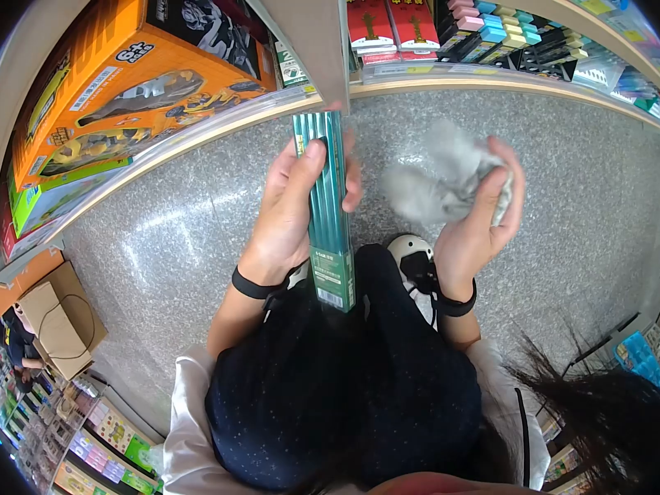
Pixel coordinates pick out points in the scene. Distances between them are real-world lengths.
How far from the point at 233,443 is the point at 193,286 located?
0.550m

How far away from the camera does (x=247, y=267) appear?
23.0cm

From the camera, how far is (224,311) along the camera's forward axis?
267mm

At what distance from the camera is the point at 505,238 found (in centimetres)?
16.8

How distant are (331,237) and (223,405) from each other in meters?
0.162

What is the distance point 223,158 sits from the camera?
460 millimetres

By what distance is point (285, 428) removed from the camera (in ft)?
0.474

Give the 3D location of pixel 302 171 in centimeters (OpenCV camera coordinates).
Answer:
(-1.8, -5.1, 16.3)

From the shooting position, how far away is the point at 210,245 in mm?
545

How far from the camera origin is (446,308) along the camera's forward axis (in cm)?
24.6

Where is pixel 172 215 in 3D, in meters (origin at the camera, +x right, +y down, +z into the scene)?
(-0.381, -0.076, 0.523)

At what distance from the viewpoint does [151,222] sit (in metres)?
0.530

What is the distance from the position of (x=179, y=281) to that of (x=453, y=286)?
0.652m

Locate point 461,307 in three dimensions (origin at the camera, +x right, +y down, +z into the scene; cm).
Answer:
(13.9, 6.4, 23.6)

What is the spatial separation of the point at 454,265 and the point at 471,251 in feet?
0.065

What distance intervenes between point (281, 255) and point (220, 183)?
358 millimetres

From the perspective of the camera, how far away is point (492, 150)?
0.141 meters

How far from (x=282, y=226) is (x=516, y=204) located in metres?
0.185
